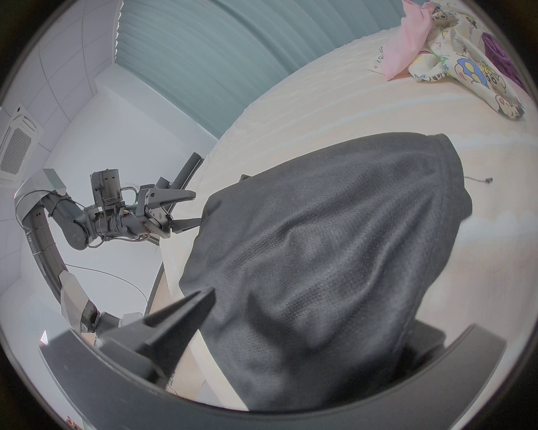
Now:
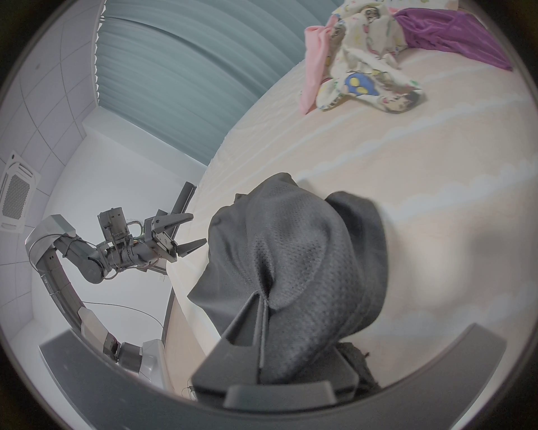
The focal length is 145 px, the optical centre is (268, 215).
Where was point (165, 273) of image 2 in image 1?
[158, 244]
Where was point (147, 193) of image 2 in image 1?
[151, 158]
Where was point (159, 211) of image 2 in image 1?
[160, 178]
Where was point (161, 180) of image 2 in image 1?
[168, 147]
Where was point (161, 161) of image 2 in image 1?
[171, 127]
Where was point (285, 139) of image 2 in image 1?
[363, 98]
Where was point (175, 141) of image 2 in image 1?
[189, 109]
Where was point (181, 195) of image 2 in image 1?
[186, 165]
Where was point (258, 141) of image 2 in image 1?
[306, 102]
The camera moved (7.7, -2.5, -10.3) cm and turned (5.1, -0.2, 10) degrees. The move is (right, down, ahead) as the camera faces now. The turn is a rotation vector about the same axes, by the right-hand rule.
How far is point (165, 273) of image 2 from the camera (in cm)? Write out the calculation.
Same point in image 1: (158, 244)
Lens distortion: too large to triangulate
Depth by eye ~ 210.5 cm
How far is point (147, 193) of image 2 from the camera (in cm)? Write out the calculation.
Same point in image 1: (151, 158)
Lens distortion: too large to triangulate
Depth by eye ~ 195.4 cm
